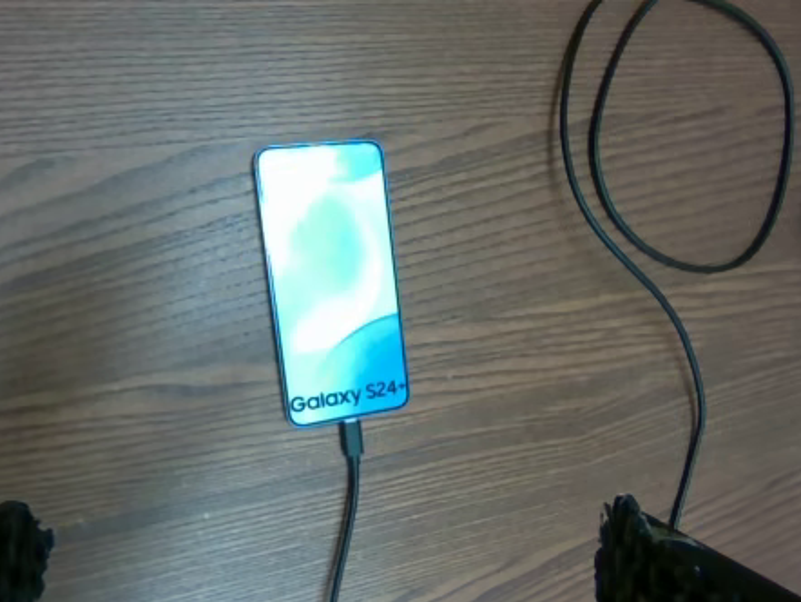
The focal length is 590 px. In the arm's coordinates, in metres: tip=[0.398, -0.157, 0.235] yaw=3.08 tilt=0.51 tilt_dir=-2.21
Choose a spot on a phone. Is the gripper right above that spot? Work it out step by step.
Phone: pixel (323, 198)
Spot straight below the gripper: (197, 373)
Error right in the image ≈ 0.068 m
Error up in the image ≈ 0.099 m
Image right, in the arm's axes = (cos(yaw), sin(yaw)) = (cos(3.08), sin(3.08)) = (-0.998, 0.062)
Image up, in the arm's axes = (-sin(yaw), cos(yaw)) = (-0.062, -0.998)
Move = error right * image right + error up * image up = 0.068 * (-0.998, 0.062) + 0.099 * (-0.062, -0.998) = (-0.074, -0.095) m
New position = tip + move = (0.398, -0.157) + (-0.074, -0.095) = (0.324, -0.252) m
Distance to move = sqrt((-0.074)^2 + (-0.095)^2) = 0.120 m
Lined up (within 0.02 m)? 0.120 >= 0.02, so no
